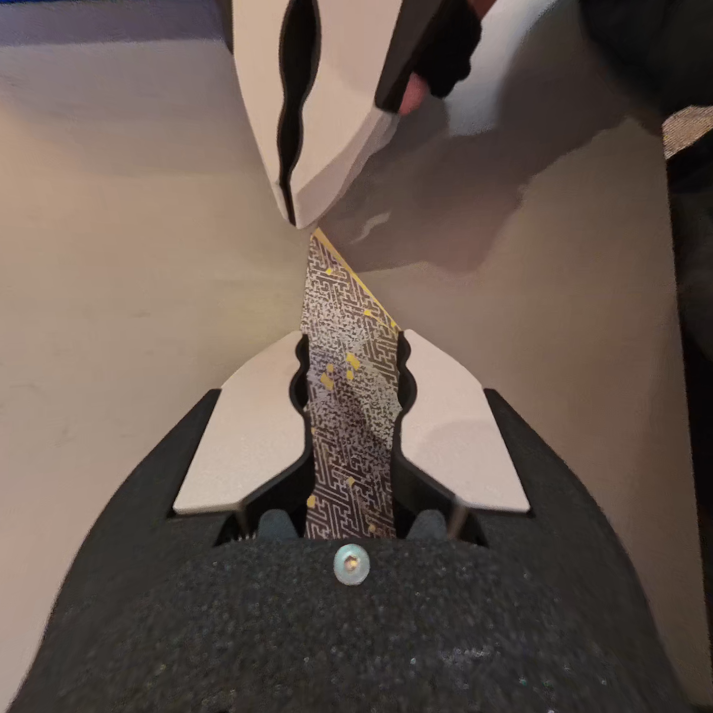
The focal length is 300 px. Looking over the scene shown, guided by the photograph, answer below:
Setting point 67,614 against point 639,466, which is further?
point 639,466

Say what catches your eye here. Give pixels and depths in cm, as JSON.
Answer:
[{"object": "patterned origami paper", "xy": [349, 386], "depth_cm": 15.8}, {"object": "beige table", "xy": [135, 270], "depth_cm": 16.9}]

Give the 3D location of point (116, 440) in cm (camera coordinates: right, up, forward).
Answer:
(-12.7, -4.5, 15.9)

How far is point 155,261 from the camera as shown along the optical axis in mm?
169

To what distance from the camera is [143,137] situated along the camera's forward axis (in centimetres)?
17.8

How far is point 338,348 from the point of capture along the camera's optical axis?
16.0 cm

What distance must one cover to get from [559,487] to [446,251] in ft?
0.429

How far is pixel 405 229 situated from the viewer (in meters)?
0.166

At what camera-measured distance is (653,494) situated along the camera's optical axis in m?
0.145

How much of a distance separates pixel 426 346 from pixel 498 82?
175 mm

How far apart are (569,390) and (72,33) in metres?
0.363

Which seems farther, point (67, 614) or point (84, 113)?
point (84, 113)

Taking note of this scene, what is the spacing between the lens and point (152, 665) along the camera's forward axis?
0.039 m

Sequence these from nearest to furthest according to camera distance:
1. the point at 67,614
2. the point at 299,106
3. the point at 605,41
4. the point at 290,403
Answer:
the point at 67,614, the point at 290,403, the point at 299,106, the point at 605,41

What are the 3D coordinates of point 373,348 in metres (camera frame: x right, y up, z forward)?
(0.009, 0.004, 0.159)

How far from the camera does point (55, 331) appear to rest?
16.7cm

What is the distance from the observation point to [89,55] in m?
0.185

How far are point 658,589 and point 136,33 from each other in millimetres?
419
